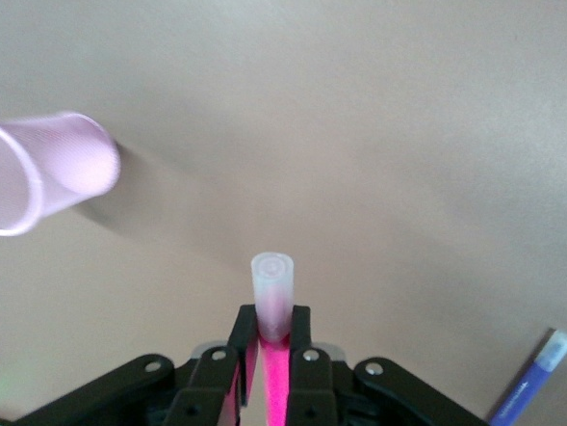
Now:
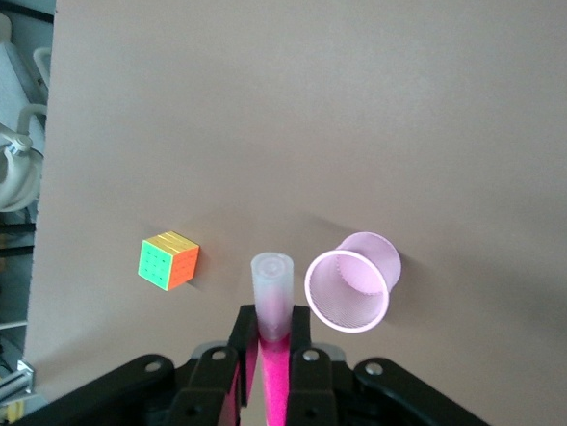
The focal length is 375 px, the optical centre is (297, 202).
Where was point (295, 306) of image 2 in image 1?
on the gripper
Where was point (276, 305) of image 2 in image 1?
moved
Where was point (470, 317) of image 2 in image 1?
[195, 221]
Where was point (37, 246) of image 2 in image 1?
out of view
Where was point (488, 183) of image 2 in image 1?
[207, 51]
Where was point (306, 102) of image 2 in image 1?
out of view
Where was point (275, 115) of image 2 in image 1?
out of view
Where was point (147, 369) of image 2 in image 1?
on the gripper
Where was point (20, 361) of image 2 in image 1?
out of view
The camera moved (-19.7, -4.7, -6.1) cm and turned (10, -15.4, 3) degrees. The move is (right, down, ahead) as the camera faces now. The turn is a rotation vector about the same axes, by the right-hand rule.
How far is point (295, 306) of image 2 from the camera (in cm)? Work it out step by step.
In image 1: it moves with the camera, so can't triangulate
Estimated depth: about 16.0 cm
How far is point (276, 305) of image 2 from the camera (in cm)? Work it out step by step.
In image 1: it moved, so can't triangulate
Estimated depth: about 14.4 cm
